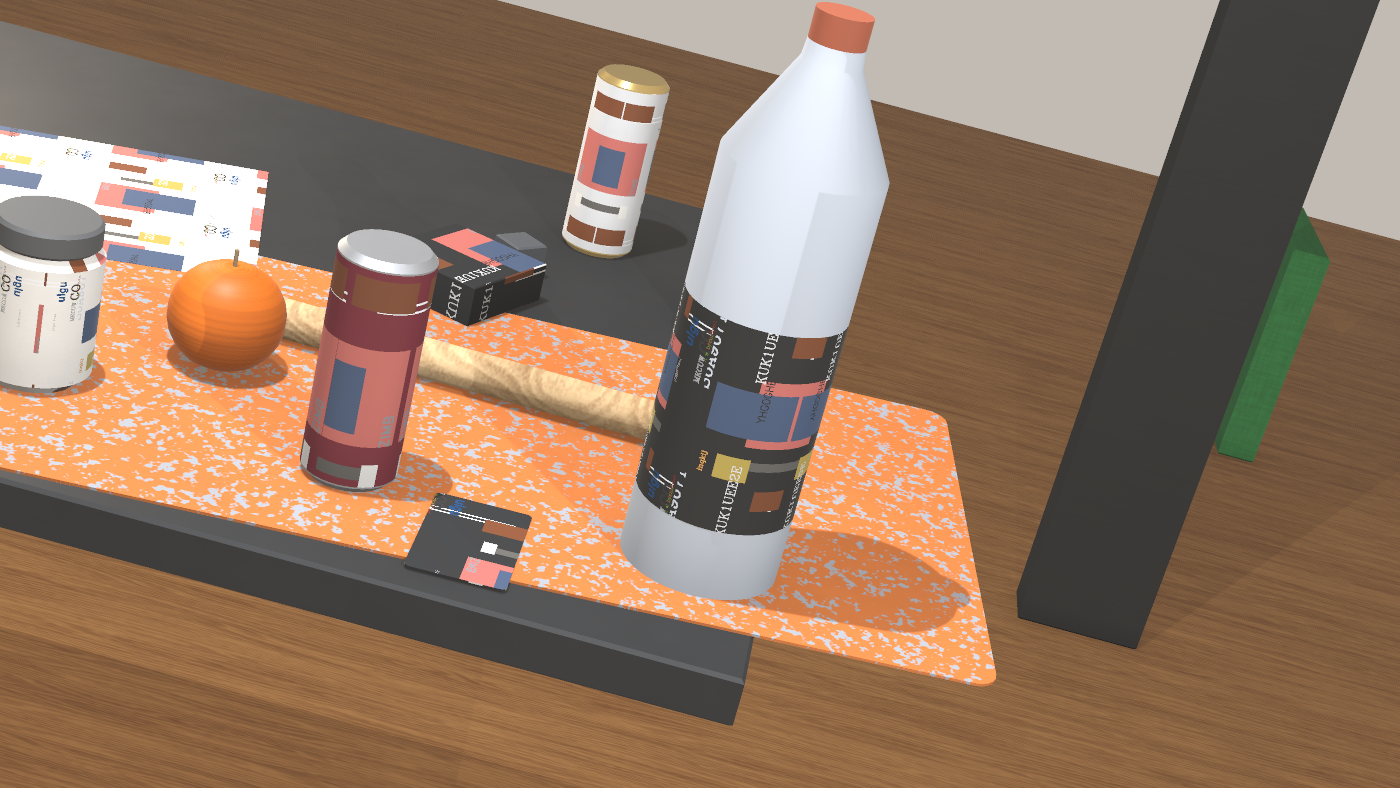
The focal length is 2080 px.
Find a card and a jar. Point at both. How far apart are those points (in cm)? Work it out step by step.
Card: at (469, 541), depth ≈ 109.3 cm
Jar: at (49, 292), depth ≈ 110.0 cm
Difference in the image plane ≈ 25.9 cm
Depth difference = 110.0 - 109.3 = 0.7 cm
Total distance = sqrt(difference in the image plane^2 + depth difference^2) = sqrt(25.9^2 + 0.7^2) = 25.9 cm
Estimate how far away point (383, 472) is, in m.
1.113
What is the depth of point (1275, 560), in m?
3.548
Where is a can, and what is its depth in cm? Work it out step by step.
Position in the image: (368, 359)
Edges: (345, 490), (392, 231)
Size in the image = sqrt((392 - 345)^2 + (490 - 231)^2) = 263 px
Real size ≈ 14.1 cm
Depth = focal length * real size / size in the image = 2080 * 14.1 / 263 = 111.5 cm
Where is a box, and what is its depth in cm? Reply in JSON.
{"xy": [480, 275], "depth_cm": 136.0}
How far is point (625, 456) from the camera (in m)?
1.231
